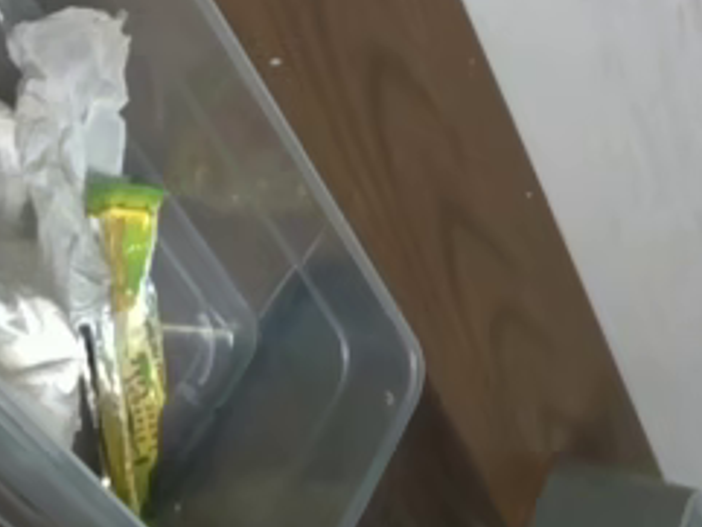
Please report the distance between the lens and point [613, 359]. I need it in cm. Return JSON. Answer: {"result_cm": 80}
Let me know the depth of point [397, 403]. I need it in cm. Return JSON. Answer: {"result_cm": 38}
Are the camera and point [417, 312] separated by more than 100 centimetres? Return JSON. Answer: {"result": false}
